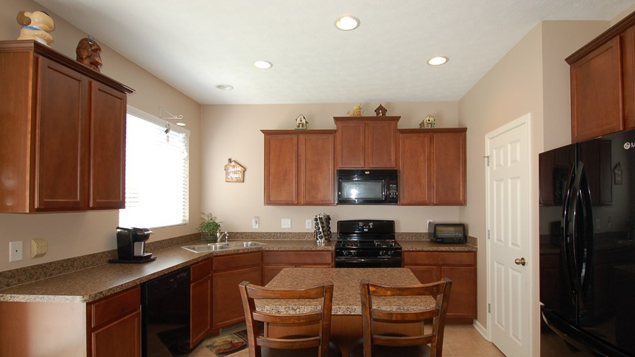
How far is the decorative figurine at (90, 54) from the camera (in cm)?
216.5
